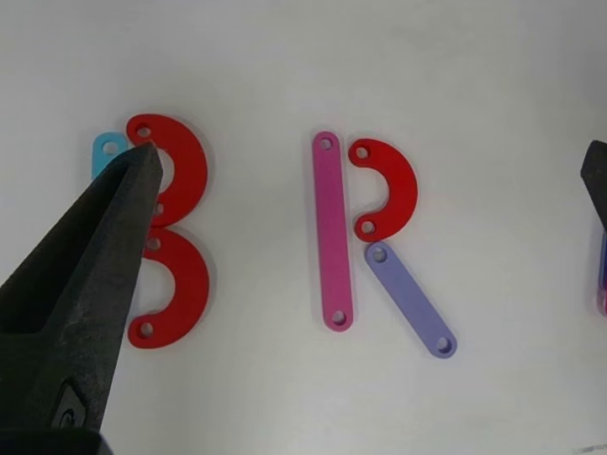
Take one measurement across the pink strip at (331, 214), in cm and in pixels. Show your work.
True size ≈ 13.0 cm
Opposite edges: (326, 131), (338, 331)
Apparent size = √((338 - 326)² + (331 - 131)²) = 200 px
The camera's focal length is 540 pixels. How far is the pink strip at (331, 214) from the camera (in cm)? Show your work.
Distance from the camera = focal length · true size / apparent size = 540 · 13.0 / 200 = 35.1 cm
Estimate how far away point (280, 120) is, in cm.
36.5
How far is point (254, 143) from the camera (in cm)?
35.9
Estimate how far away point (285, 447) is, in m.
0.326
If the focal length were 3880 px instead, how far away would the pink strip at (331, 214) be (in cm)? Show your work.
Distance from the camera = focal length · true size / apparent size = 3880 · 13.0 / 200 = 252.2 cm
